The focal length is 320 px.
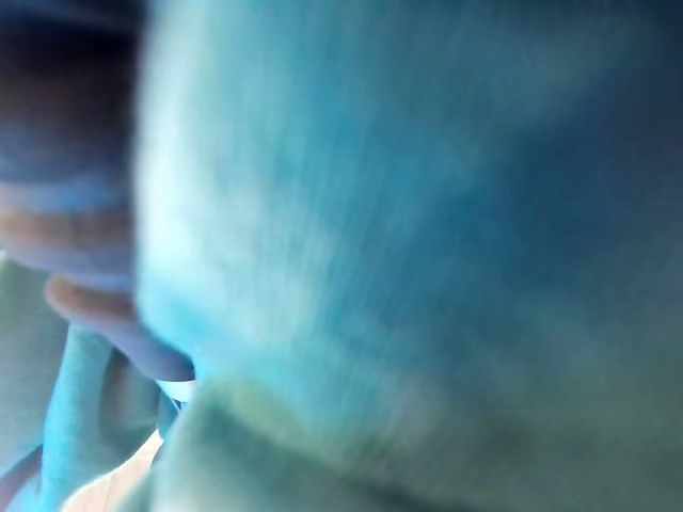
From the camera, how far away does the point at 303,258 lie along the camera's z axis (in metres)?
0.061

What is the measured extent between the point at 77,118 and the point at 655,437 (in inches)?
4.71

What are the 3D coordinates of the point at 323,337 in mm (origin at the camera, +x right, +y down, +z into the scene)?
(-2, 14, 64)

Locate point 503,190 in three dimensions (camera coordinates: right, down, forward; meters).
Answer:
(0.029, -0.013, 0.055)

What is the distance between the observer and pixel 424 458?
6.2 cm

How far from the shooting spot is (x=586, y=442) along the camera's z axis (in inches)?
2.27

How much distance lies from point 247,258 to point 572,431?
0.226 feet

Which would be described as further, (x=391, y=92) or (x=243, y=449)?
(x=243, y=449)

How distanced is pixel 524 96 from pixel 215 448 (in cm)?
8.9

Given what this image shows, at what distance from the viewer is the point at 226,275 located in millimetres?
66

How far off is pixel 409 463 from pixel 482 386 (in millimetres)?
21

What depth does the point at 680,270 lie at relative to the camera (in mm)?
51

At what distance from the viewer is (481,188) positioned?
55 mm

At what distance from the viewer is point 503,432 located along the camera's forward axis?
0.060m

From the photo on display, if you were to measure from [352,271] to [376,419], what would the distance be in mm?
30

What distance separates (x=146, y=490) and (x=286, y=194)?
68mm

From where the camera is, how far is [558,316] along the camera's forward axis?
5.7 centimetres

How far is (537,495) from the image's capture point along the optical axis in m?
0.059

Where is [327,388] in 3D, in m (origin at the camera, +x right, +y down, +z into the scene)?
(-0.001, 0.024, 0.066)
